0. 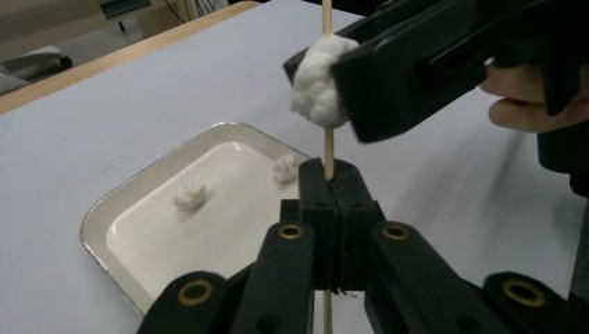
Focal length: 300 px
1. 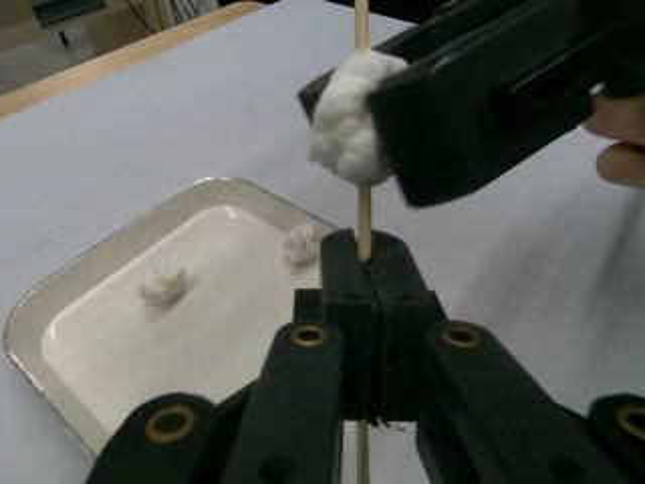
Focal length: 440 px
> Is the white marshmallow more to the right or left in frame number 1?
left
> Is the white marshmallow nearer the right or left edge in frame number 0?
left
